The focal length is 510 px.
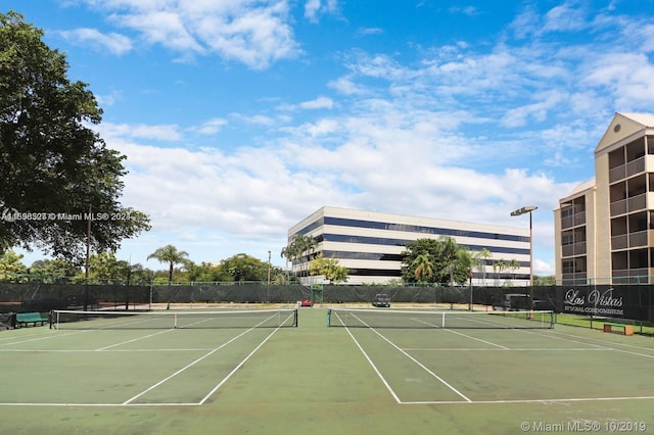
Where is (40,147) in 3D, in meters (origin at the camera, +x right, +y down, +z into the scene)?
(-20.53, -5.01, 36.34)

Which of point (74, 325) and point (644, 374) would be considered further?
point (74, 325)

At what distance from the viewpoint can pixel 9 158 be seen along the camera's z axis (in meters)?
34.7

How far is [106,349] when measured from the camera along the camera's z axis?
20906 mm

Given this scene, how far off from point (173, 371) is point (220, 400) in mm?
4776

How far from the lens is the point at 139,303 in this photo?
5556 cm

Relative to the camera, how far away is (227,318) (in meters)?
41.5

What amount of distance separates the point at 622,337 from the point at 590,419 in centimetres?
2159

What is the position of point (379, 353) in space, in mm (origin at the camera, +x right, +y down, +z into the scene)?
(2033, 5269, 19594)

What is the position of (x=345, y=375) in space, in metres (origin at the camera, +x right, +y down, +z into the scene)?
(0.55, 4.58, 14.72)

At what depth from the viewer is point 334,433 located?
8.84 m

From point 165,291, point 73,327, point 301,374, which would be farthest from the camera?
point 165,291

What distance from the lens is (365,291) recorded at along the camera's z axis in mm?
64625

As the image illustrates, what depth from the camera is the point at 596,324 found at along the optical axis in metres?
36.1

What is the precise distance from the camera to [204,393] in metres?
12.1

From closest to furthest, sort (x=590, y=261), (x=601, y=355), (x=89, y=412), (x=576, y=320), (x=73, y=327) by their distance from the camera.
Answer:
(x=89, y=412) → (x=601, y=355) → (x=73, y=327) → (x=576, y=320) → (x=590, y=261)

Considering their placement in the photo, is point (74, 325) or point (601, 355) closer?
point (601, 355)

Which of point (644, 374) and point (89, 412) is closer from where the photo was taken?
point (89, 412)

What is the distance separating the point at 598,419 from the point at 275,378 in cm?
801

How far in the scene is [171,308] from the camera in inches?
2254

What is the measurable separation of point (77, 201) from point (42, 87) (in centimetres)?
1214

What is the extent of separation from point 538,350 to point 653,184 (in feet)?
92.9

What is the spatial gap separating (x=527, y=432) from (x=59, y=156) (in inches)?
1523
